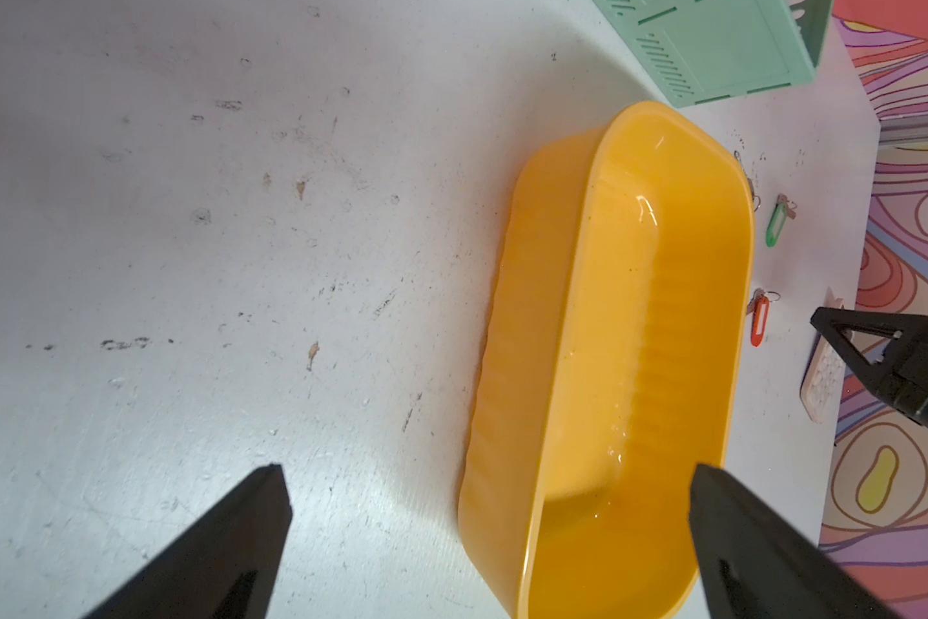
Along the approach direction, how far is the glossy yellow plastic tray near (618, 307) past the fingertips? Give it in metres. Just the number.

0.185

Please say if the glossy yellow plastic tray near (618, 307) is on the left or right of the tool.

right

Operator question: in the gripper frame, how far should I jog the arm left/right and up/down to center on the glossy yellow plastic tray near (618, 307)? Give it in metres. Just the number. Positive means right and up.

[0.092, -0.080]

